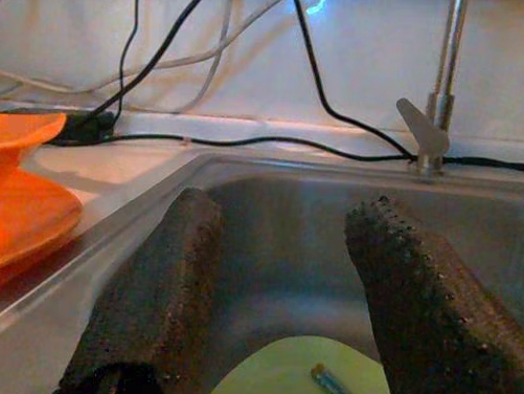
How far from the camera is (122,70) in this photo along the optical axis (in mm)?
533

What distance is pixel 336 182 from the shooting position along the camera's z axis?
0.46 m

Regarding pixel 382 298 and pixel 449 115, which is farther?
pixel 449 115

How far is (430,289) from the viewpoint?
0.228 ft

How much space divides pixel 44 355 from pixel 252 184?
301 mm

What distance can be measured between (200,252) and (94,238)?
21.1 centimetres

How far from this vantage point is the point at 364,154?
520 millimetres

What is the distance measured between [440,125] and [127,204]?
34.0 cm

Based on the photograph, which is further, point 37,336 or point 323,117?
point 323,117

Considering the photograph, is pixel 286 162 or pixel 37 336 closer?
pixel 37 336

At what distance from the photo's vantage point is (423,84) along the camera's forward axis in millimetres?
495

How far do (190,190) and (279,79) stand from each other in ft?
1.48

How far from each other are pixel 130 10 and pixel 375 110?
336mm

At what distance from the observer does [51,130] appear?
270 mm

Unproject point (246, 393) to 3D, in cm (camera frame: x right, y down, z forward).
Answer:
(-1.4, 16.9, 36.7)

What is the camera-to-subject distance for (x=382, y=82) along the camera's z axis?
0.50 meters

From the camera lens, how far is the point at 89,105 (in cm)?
56.2

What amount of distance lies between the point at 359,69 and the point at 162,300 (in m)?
0.49

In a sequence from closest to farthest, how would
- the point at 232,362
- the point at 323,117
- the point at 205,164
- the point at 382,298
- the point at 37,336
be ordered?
1. the point at 382,298
2. the point at 37,336
3. the point at 232,362
4. the point at 205,164
5. the point at 323,117

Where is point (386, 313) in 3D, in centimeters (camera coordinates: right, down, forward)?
(2.5, 2.3, 8.4)

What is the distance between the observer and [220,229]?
0.10 m

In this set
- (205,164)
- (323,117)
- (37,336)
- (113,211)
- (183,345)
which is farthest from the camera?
(323,117)

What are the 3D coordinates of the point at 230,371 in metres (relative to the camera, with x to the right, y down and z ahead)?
(-0.030, 0.162, 0.398)
